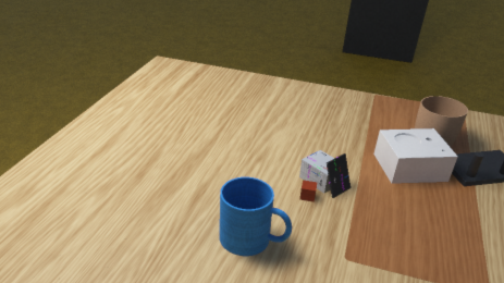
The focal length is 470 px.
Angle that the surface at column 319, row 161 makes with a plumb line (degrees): 89 degrees
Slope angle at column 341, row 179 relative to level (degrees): 68 degrees
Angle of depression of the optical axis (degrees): 32 degrees
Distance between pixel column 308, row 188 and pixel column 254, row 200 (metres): 0.126 metres
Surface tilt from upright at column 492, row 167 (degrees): 90 degrees
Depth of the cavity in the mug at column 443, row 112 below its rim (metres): 0.083 metres
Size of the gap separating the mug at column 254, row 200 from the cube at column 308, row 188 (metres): 0.106 metres
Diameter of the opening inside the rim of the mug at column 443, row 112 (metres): 0.088 metres
